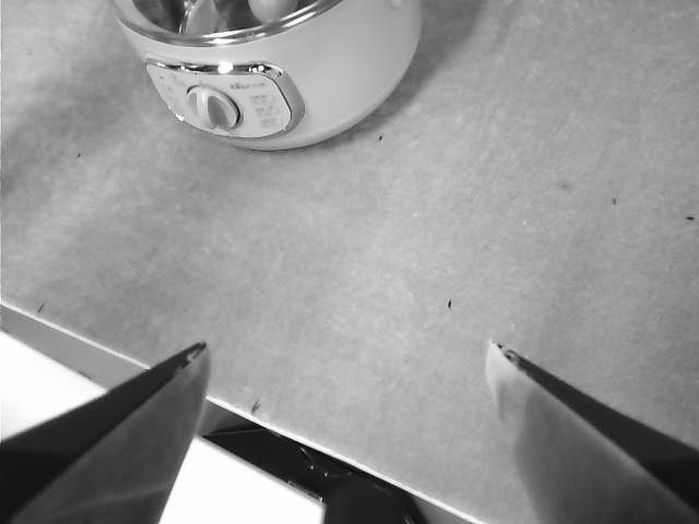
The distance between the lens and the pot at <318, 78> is 35.6 cm.
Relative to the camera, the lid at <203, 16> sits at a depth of 43.6 cm.
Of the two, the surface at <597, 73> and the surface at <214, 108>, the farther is the surface at <597, 73>.
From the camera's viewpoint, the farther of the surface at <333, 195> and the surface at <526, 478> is the surface at <333, 195>.
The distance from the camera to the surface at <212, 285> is 40.4 cm.
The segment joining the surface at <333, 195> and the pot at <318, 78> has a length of 9.9 cm.
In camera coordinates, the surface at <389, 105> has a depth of 44.5 cm.
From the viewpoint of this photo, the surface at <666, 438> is 8.8 cm away.
